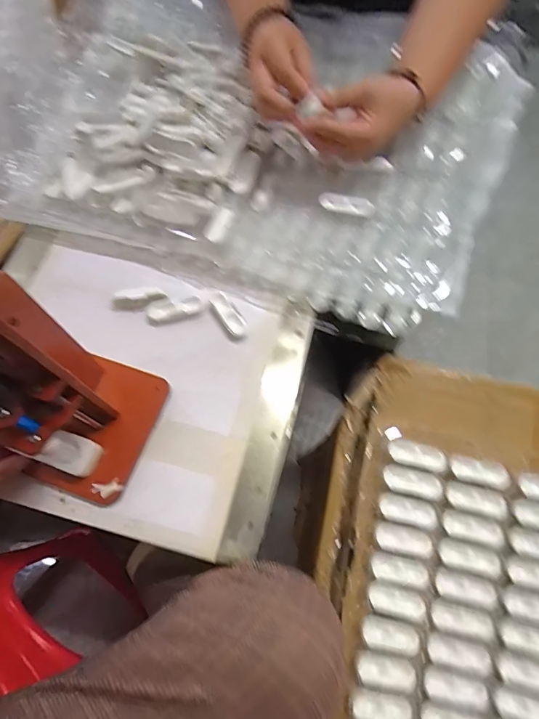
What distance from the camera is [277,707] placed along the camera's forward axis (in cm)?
28.9

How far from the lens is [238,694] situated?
287 millimetres

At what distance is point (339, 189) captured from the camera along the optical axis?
526mm

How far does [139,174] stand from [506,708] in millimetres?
723

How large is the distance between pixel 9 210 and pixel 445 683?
29.45 inches

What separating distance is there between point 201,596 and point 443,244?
43.3 cm

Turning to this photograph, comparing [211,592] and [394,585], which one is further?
[394,585]

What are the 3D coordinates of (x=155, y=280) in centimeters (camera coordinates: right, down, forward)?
(-13.9, -9.6, 50.0)

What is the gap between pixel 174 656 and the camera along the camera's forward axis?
1.031 ft

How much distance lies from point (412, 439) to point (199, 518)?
0.26 m

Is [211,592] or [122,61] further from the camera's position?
[122,61]

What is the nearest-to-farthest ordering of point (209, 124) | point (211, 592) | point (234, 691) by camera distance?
point (234, 691) < point (211, 592) < point (209, 124)

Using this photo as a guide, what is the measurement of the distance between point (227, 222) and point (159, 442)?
27.5 centimetres

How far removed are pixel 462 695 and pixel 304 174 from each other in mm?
619

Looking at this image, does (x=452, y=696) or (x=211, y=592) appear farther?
(x=452, y=696)

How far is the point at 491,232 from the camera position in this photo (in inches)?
48.92

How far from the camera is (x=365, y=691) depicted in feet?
1.31

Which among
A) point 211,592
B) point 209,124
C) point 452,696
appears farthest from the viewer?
point 209,124

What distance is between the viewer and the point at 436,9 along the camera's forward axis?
0.47 m

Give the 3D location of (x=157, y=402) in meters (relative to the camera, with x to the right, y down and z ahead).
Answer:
(-0.124, 0.048, 0.451)

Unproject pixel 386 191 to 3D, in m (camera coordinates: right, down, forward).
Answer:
(0.149, -0.215, 0.522)

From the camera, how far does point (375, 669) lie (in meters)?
0.41

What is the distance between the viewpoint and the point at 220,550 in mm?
394
